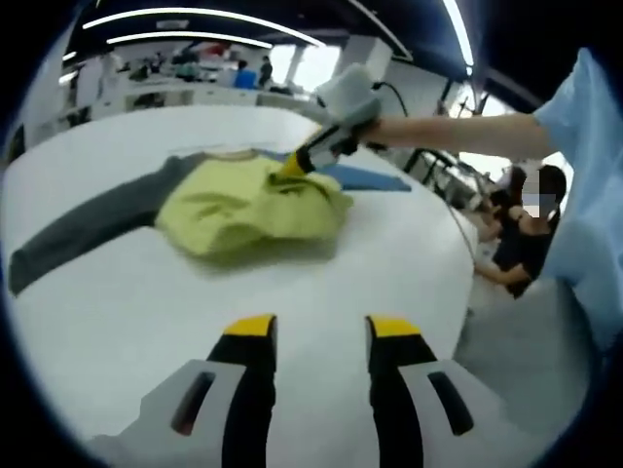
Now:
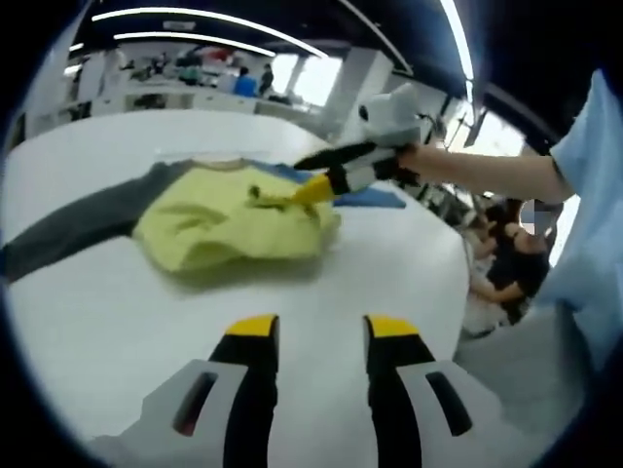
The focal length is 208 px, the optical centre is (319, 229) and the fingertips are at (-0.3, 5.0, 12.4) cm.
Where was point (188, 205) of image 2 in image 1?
[206, 193]
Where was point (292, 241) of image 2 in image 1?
[311, 222]
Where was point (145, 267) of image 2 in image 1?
[172, 253]
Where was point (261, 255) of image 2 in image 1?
[284, 235]
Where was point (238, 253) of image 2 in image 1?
[263, 233]
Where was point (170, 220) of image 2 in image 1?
[192, 208]
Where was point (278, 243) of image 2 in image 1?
[299, 223]
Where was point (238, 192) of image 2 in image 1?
[253, 179]
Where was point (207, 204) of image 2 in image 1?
[226, 191]
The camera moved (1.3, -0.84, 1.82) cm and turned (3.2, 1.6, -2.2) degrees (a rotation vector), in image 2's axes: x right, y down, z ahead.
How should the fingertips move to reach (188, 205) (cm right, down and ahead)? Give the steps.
Same point in image 1: (206, 193)
Lens distortion: too large to triangulate
Depth ≈ 22.2 cm
Right of the camera ≈ -16.5 cm
Down from the camera ≈ -3.0 cm
Offset = (right, down, depth) - fingertips = (-16.5, -3.0, 22.2) - (-0.3, 5.0, 12.4) = (-16.2, -8.0, 9.8) cm
Between the fingers? no
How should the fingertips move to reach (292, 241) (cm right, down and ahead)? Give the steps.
Same point in image 1: (311, 222)
Lens distortion: too large to triangulate
Depth ≈ 22.2 cm
Right of the camera ≈ -3.0 cm
Down from the camera ≈ 1.4 cm
Offset = (right, down, depth) - fingertips = (-3.0, 1.4, 22.2) - (-0.3, 5.0, 12.4) = (-2.7, -3.6, 9.8) cm
Between the fingers? no
